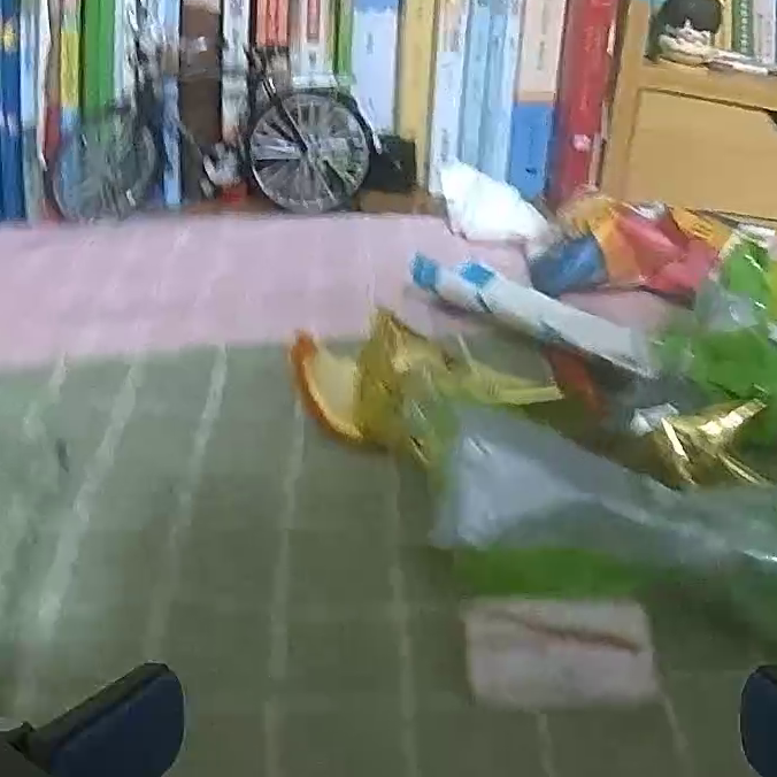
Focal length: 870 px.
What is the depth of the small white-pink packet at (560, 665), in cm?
20.9
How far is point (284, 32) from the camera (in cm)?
40.7
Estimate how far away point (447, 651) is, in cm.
20.4
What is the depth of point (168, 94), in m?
0.397
